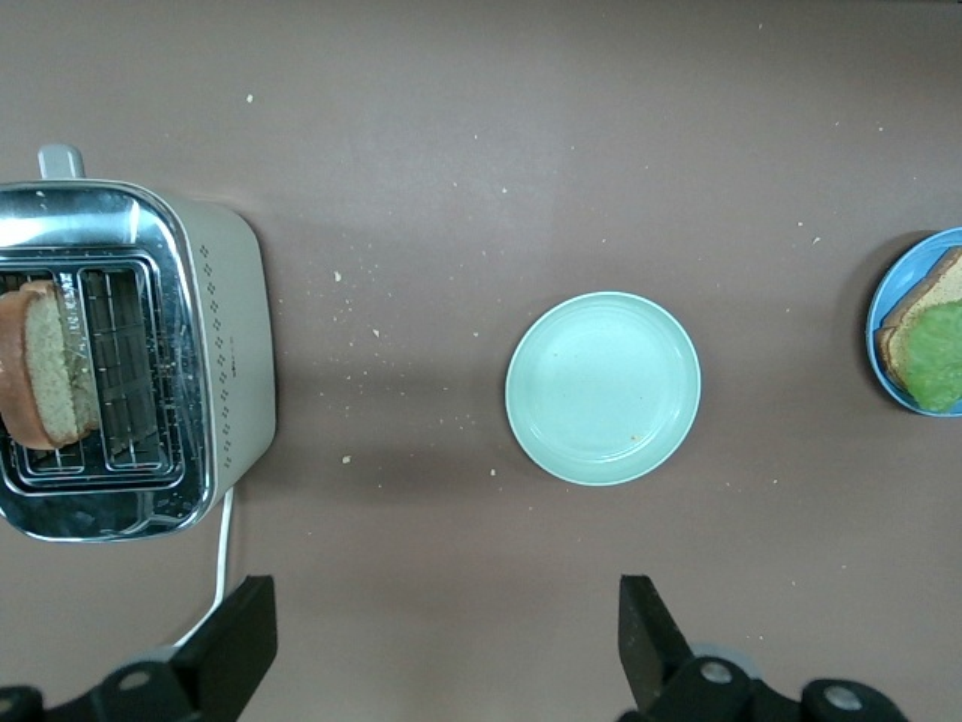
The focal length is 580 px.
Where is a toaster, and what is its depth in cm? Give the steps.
Pixel: (158, 274)
Edge pixels: (137, 185), (137, 537)
Apparent size = 537 − 185 = 352 px
Real size ≈ 24.2 cm
Depth = focal length × real size ÷ apparent size = 580 × 24.2 ÷ 352 = 39.9 cm
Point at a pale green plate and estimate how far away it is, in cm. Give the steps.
Pixel: (603, 390)
Edge pixels: (505, 388), (699, 388)
Apparent size = 699 − 505 = 194 px
Real size ≈ 19.9 cm
Depth = focal length × real size ÷ apparent size = 580 × 19.9 ÷ 194 = 59.5 cm
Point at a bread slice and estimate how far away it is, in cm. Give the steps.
Pixel: (48, 397)
Edge pixels: (32, 283), (54, 447)
Apparent size = √((54 − 32)² + (447 − 283)²) = 165 px
Real size ≈ 10.4 cm
Depth = focal length × real size ÷ apparent size = 580 × 10.4 ÷ 165 = 36.6 cm
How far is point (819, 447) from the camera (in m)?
0.633
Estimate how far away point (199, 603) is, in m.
0.616
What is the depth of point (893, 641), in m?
0.684
